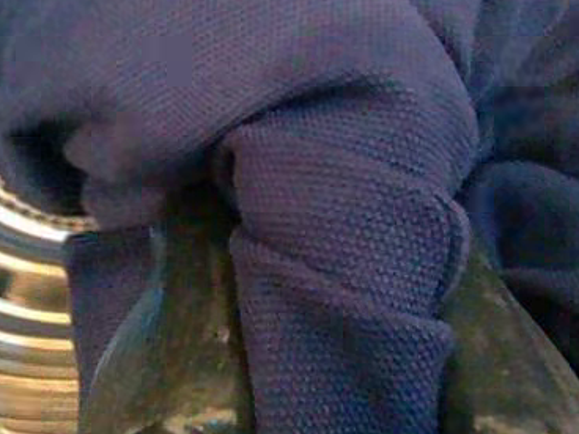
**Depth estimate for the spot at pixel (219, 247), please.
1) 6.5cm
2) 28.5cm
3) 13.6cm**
1

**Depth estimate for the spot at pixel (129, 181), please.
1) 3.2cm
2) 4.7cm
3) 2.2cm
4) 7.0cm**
4

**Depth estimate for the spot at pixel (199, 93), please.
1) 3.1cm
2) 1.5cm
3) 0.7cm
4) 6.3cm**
4

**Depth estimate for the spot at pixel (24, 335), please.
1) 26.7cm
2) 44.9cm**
2

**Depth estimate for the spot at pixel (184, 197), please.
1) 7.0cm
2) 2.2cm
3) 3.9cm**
1

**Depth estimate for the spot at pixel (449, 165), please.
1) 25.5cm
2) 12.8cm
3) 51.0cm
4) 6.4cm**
4

